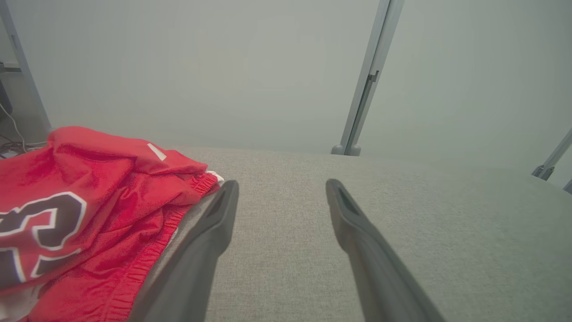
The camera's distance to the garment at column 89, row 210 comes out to 15.6 cm.
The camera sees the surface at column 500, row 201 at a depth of 35.5 cm.
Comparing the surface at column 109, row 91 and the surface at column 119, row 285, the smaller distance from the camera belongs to the surface at column 119, row 285.
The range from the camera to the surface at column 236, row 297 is 17.6 cm.
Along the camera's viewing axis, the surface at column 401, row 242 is 24.5 cm out.
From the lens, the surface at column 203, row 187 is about 26.3 cm away.
